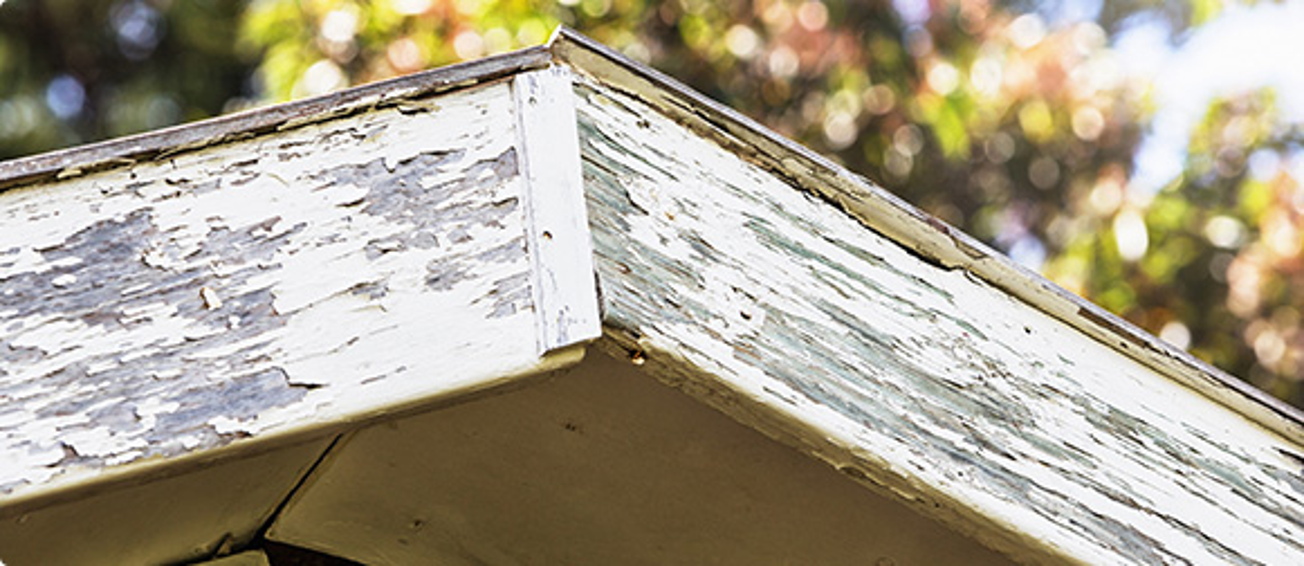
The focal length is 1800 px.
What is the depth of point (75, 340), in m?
1.192
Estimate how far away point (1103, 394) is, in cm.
145.2
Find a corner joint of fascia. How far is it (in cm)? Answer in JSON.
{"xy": [555, 210], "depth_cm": 124.6}
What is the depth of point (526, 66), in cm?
134.0
